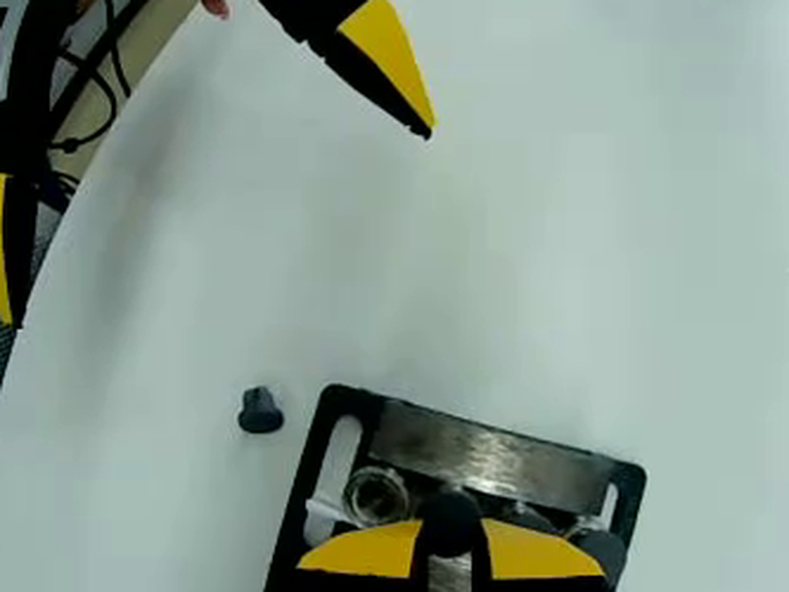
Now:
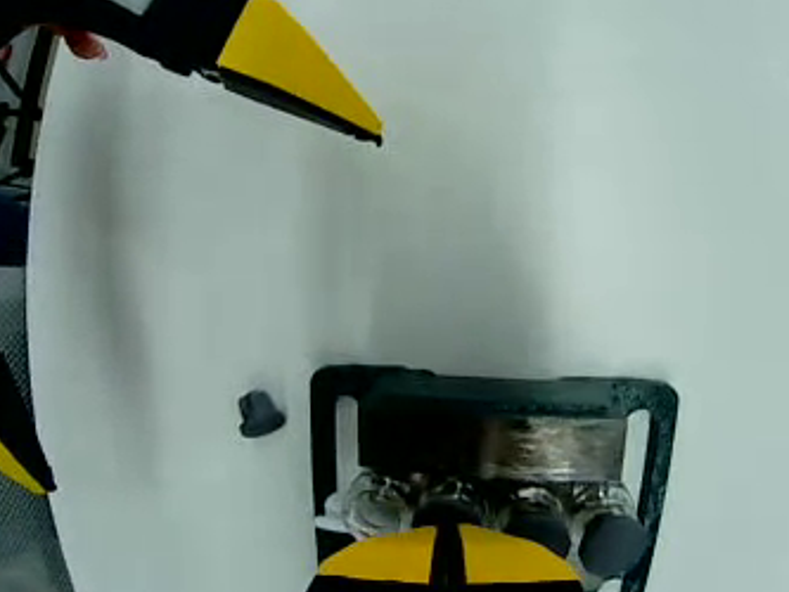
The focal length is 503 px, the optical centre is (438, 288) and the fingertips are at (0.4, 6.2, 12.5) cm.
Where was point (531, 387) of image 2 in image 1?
[523, 436]
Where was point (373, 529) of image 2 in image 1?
[365, 522]
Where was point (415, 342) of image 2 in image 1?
[419, 383]
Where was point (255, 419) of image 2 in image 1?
[256, 411]
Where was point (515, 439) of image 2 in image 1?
[511, 460]
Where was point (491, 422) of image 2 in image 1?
[492, 442]
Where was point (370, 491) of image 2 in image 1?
[371, 485]
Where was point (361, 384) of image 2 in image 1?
[369, 406]
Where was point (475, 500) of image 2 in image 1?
[477, 503]
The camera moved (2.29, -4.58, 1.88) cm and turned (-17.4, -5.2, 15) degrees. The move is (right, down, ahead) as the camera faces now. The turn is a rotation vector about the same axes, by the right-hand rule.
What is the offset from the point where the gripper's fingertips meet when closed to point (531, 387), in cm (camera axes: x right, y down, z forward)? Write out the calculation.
Same point in image 1: (523, 436)
Lens distortion: small
With the camera's turn undone = (523, 436) rotated by (17.4, 5.2, -15) degrees = (582, 250)
Shift in y = 250 - 387 = -137 px
Pixels from centre = 250 - 288 = -38 px
Depth = (focal length * move down - pixels from centre * move ahead) / shift = (503 * (-4.58) - (-38) * 1.88) / (-137) = (-2303.74 - (-71.44)) / (-137) = -2232.3 / (-137) = 16.3 cm
Right of the camera = (x - centre x) * depth / focal length = (531 - 438) * 16.3 / 503 = 3.0 cm
Down from the camera = (y - centre y) * depth / focal length = (387 - 288) * 16.3 / 503 = 3.2 cm
From the fingertips = (right, down, depth) - fingertips = (3.0, 3.2, 16.3) - (0.4, 6.2, 12.5) = (2.6, -3.0, 3.8) cm
Would closing now pinch that exact spot? no
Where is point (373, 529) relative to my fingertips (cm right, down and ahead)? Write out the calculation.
Same point in image 1: (365, 522)
Lens distortion: large, but it has little effect on this depth
With the camera's turn undone = (365, 522) rotated by (17.4, 5.2, -15) degrees = (454, 359)
Shift in y = 359 - 529 = -170 px
Pixels from centre = 359 - 288 = 71 px
Depth = (focal length * move down - pixels from centre * move ahead) / shift = (503 * (-4.58) - 71 * 1.88) / (-170) = (-2303.74 - 133.48) / (-170) = -2437.22 / (-170) = 14.3 cm
Right of the camera: about -2.0 cm
Down from the camera: about 7.5 cm
From the fingertips = (right, down, depth) - fingertips = (-2.0, 7.5, 14.3) - (0.4, 6.2, 12.5) = (-2.4, 1.3, 1.8) cm
Would closing now pinch that exact spot? no
